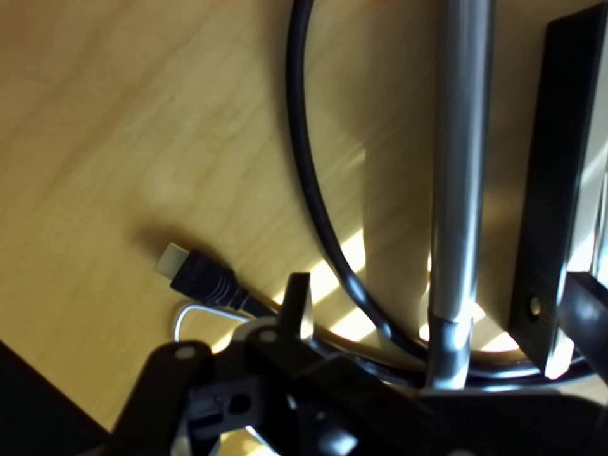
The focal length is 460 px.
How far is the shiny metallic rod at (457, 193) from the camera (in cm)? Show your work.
Actual span ~ 1.9 cm
Opposite edges: (433, 192), (482, 195)
Apparent span = sqrt((482 - 433)**2 + (195 - 192)**2) = 49 px
Depth = focal length * actual span / apparent span = 460 * 1.9 / 49 = 17.8 cm
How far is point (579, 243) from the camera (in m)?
0.180
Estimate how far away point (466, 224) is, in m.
0.181
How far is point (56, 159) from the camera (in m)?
0.198
